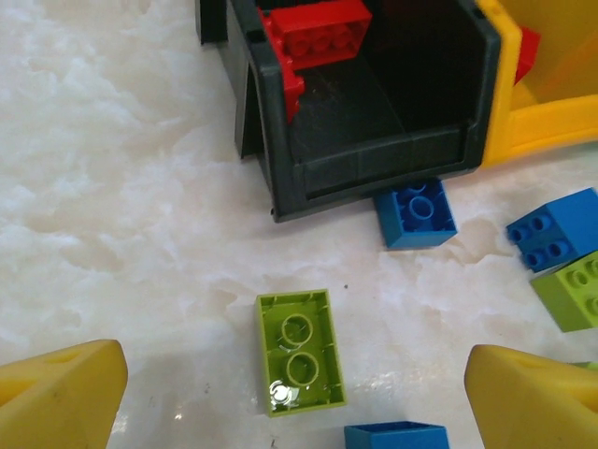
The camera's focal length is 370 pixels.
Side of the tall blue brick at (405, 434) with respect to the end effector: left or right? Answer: Right
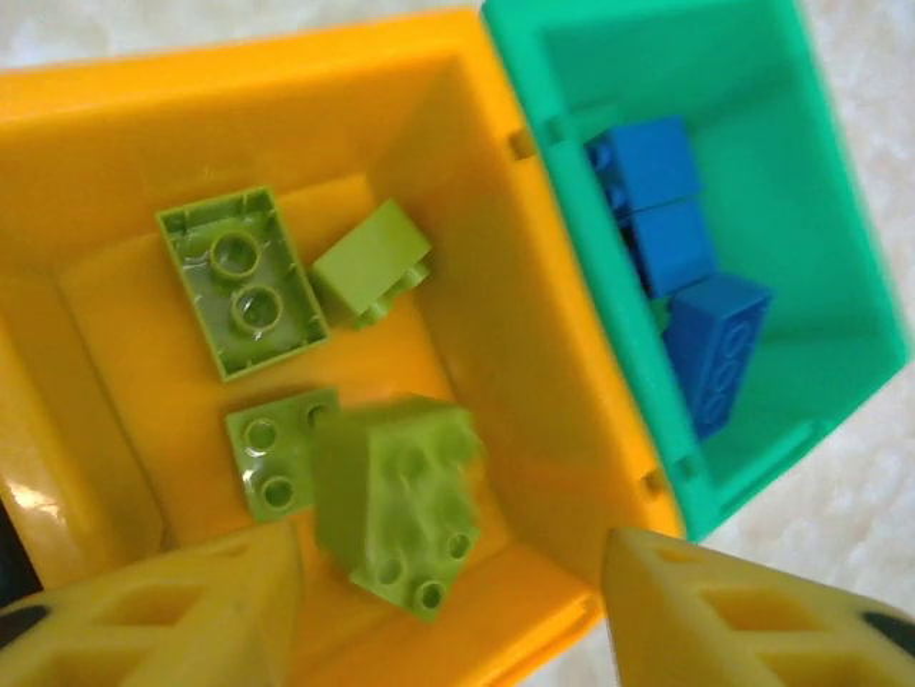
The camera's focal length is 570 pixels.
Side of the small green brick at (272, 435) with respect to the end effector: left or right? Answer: Left
